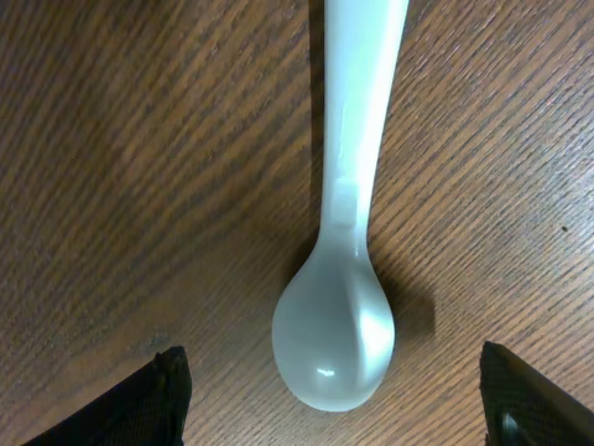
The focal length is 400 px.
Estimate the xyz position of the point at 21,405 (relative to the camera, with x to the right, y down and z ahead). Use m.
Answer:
(-0.098, 0.065, 0.149)

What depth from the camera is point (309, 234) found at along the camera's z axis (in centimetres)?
11.0

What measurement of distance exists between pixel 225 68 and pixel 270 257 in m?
0.05

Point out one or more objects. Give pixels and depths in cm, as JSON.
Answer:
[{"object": "spoon", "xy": [340, 285], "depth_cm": 10.4}]

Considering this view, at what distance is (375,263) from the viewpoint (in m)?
0.11

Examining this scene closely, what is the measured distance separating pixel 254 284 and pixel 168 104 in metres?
0.05

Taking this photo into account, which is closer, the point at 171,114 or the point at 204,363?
the point at 171,114

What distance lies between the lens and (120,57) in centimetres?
10.6

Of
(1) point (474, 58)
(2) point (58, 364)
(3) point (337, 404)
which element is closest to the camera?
(1) point (474, 58)

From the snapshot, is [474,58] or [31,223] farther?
[31,223]

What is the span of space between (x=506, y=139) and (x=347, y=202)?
4.2 cm

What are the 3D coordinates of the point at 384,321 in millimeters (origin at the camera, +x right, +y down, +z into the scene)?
(24, 26, 107)

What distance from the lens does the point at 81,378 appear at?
0.14 metres

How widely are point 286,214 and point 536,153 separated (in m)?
0.07

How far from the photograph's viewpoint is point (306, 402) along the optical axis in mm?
116

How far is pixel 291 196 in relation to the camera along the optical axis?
108 millimetres

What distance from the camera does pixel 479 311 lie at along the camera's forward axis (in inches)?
4.20

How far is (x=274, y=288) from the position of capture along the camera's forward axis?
117mm
